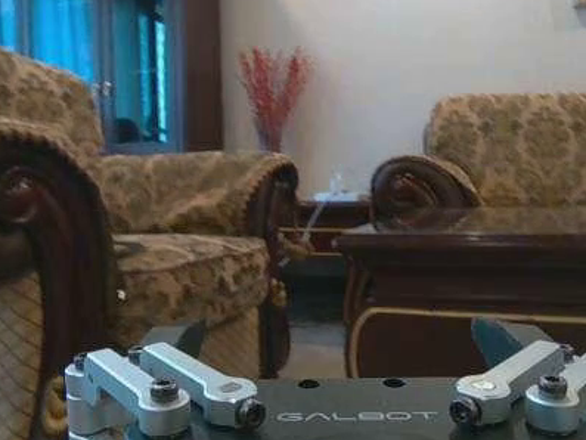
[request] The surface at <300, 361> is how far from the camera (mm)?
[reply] Approximately 1904 millimeters
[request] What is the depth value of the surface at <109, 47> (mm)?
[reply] Approximately 2934 millimeters
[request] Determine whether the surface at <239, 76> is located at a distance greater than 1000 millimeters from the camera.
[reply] Yes
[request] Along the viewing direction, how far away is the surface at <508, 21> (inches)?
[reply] Approximately 105 inches
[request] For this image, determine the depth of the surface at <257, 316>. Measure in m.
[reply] Approximately 1.54 meters
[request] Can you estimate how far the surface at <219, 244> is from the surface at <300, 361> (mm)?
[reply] Approximately 765 millimeters
